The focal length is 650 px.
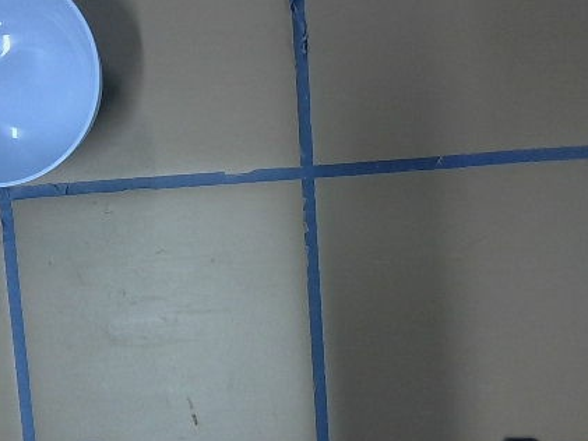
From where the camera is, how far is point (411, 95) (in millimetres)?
493

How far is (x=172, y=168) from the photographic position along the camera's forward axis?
49.9cm

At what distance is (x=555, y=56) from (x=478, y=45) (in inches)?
2.23

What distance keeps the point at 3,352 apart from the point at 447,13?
1.422 ft

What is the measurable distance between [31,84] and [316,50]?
216 millimetres

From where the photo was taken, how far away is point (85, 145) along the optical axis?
496 millimetres

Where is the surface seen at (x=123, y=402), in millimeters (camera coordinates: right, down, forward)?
(-138, 148, 523)

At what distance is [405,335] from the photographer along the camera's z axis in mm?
521

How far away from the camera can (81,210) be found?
0.501 m

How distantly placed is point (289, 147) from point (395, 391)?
0.212m

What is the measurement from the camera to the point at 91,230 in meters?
0.503

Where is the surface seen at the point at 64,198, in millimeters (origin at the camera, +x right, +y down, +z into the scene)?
(-178, -17, 499)

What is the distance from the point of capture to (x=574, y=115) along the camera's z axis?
496 millimetres

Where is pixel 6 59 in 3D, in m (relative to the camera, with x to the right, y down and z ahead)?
(-0.216, -0.121, 0.478)

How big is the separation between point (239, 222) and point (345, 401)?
16.8cm

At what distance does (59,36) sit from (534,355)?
437 millimetres

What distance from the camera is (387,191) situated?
0.503m

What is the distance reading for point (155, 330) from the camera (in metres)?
0.516
